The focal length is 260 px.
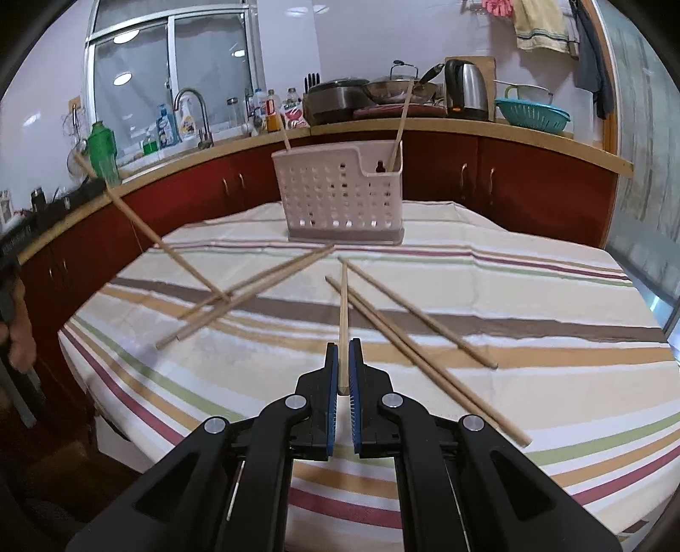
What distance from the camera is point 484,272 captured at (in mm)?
285

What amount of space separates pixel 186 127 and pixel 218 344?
1423 millimetres

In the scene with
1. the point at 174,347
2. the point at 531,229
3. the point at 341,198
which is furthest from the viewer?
the point at 531,229

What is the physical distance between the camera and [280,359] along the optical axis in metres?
0.220

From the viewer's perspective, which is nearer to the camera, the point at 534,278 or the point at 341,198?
the point at 534,278

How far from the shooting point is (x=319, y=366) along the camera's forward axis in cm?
21.0

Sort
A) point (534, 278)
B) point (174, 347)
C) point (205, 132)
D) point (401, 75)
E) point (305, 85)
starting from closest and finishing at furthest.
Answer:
point (174, 347)
point (534, 278)
point (401, 75)
point (205, 132)
point (305, 85)

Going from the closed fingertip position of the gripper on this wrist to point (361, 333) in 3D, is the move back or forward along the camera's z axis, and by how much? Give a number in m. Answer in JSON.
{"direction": "forward", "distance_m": 0.105}

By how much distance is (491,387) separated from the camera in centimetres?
16.5

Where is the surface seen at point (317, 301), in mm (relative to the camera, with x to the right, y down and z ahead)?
(-26, 16, 281)

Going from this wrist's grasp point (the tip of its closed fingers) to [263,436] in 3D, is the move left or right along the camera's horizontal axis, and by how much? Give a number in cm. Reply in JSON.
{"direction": "left", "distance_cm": 2.3}

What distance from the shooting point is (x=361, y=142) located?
34.0 centimetres

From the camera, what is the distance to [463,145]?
0.549m

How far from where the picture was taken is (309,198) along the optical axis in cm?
36.2

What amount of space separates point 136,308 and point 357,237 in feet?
1.181

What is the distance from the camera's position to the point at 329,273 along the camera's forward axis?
0.326 meters

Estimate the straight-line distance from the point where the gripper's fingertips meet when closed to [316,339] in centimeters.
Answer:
11.0

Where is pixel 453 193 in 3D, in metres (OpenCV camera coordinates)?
(0.311, -0.259, 0.644)

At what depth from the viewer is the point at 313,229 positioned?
391 millimetres

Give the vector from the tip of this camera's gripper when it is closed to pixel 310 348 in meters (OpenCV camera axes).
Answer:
(-0.028, 0.019, 0.099)

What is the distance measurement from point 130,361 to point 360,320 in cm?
27.3

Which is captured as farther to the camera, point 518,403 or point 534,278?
point 534,278

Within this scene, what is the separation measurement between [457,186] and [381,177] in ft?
1.412

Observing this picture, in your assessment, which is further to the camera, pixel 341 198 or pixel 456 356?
pixel 341 198

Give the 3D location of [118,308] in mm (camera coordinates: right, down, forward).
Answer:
(-371, 37, 316)

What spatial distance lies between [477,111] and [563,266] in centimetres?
61.4

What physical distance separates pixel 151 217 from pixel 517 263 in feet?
3.163
